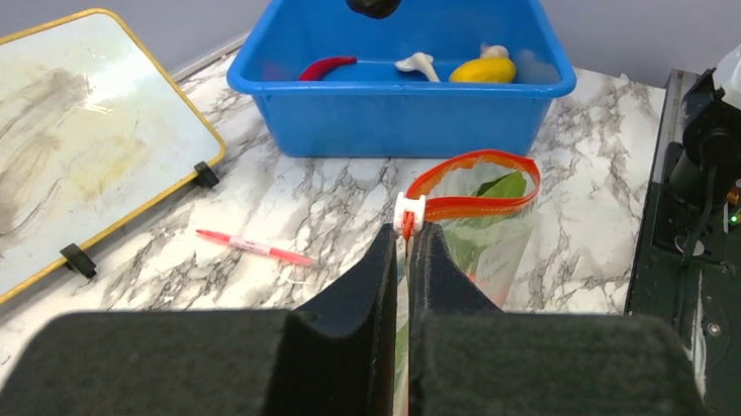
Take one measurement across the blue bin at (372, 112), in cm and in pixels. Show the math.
Physical size ≈ 38.8 cm
Edge pixels: (230, 68), (573, 72)
Size in the image = √((573 − 230)² + (72 − 68)²) = 343 px
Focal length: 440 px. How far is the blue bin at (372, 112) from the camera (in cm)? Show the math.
Distance from the camera = focal length × physical size ÷ size in the image = 440 × 38.8 ÷ 343 = 49.8 cm
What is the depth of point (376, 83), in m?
0.47
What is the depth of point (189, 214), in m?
0.49
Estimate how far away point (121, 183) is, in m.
0.46
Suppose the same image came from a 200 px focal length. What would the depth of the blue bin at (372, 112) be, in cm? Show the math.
Distance from the camera = focal length × physical size ÷ size in the image = 200 × 38.8 ÷ 343 = 22.6 cm
